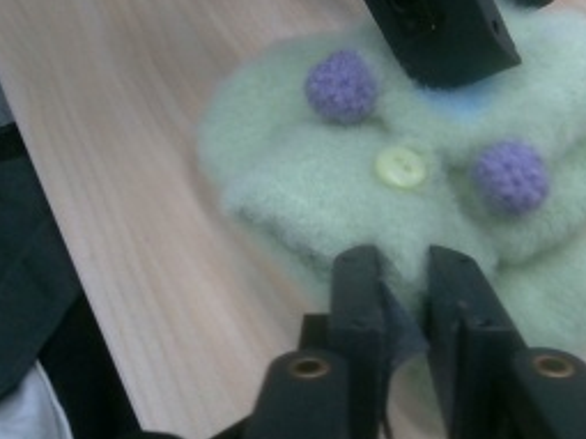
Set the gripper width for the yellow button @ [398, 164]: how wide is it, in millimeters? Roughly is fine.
10 millimetres.

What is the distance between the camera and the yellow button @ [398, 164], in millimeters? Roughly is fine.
100 millimetres.

